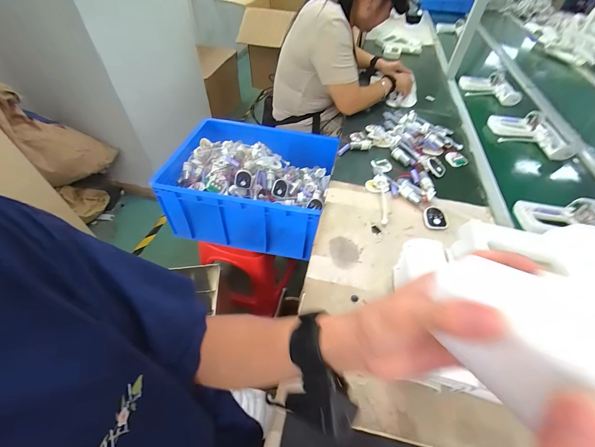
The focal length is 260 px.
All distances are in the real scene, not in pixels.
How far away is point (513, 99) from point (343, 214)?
981 millimetres

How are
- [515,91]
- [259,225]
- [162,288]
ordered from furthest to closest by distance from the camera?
[515,91] → [259,225] → [162,288]

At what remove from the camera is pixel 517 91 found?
3.432 ft

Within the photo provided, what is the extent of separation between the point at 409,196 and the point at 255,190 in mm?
445

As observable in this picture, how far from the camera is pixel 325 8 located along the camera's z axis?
2.441ft

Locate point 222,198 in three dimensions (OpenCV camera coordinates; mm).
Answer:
(-205, -70, 715)

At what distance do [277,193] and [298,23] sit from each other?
525 millimetres

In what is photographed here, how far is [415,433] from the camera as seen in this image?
14.04 inches

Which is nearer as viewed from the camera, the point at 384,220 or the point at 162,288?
the point at 162,288

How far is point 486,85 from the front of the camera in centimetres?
114.0

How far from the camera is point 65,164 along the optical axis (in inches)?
49.20

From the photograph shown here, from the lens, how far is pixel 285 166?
3.042ft

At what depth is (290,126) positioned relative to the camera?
1082 mm

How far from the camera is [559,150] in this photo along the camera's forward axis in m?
0.79

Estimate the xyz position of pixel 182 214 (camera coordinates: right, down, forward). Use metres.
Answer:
(-0.352, -0.027, 0.796)

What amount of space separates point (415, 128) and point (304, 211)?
1.585 feet

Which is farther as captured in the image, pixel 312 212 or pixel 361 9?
pixel 361 9

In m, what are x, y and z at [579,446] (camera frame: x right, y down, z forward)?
(0.097, 0.077, 0.090)

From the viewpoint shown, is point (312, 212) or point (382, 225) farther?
point (312, 212)

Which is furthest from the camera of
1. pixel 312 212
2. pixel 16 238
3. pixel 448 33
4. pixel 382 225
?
pixel 448 33

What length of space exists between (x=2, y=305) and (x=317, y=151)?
0.99m

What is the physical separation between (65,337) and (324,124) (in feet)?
3.33

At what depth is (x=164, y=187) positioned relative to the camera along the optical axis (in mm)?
724
